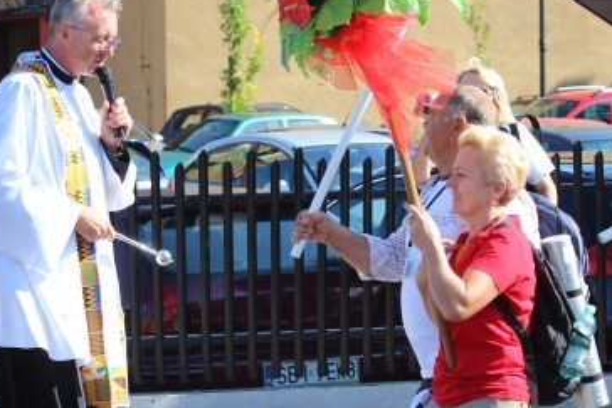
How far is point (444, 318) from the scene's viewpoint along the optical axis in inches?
196

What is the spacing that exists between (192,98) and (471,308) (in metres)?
26.8

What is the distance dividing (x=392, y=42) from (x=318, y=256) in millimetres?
4072

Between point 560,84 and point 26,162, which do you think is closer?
point 26,162

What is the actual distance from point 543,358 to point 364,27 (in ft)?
3.95

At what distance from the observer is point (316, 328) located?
938 cm

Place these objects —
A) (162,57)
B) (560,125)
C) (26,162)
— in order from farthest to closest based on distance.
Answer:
1. (162,57)
2. (560,125)
3. (26,162)

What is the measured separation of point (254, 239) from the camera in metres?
9.17

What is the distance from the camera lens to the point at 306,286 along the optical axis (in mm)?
9410

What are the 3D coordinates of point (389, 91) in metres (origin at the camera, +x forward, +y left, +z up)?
(5.37, -0.27, 0.36)

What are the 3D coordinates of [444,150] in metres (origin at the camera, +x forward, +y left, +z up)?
(5.59, -0.47, 0.18)

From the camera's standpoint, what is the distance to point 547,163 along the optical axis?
6709 millimetres

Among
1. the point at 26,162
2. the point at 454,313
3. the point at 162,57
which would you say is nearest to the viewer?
the point at 454,313

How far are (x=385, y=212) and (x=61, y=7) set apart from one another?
3.76 meters

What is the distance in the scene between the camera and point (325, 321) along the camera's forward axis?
933cm

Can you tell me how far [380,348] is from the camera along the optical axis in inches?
374

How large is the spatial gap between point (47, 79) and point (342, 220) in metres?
3.57

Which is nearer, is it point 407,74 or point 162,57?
point 407,74

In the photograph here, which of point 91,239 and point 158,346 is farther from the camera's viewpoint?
point 158,346

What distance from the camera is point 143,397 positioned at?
9031mm

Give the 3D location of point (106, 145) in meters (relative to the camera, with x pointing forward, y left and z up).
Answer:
(6.25, 0.75, 0.22)

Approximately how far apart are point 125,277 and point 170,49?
22.2m

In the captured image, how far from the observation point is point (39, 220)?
580 cm
